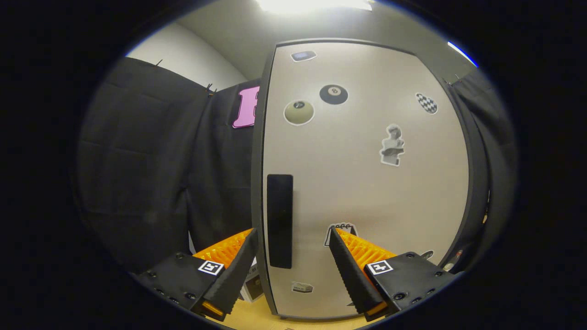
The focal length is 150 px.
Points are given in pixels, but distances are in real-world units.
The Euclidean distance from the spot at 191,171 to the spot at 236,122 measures 45 centimeters.
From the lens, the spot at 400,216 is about 15 centimeters away.
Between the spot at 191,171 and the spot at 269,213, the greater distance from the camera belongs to the spot at 191,171.
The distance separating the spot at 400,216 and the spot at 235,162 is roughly 72 centimeters.
